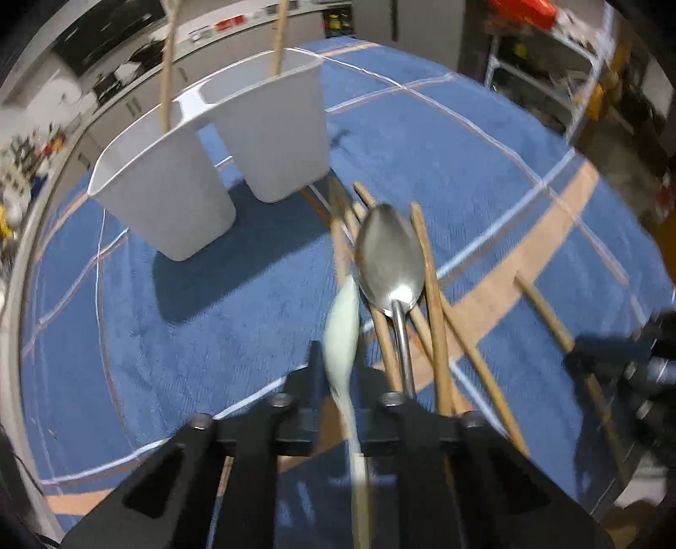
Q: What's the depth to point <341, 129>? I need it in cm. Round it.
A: Roughly 22cm.
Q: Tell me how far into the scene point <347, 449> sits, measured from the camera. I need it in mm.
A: Somewhere near 118mm.
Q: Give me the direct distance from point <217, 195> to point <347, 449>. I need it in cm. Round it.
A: It comes to 17cm.
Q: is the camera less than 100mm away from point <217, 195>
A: No.
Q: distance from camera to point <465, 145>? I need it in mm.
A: Looks like 199mm.
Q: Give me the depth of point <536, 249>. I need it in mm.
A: That's 150mm.
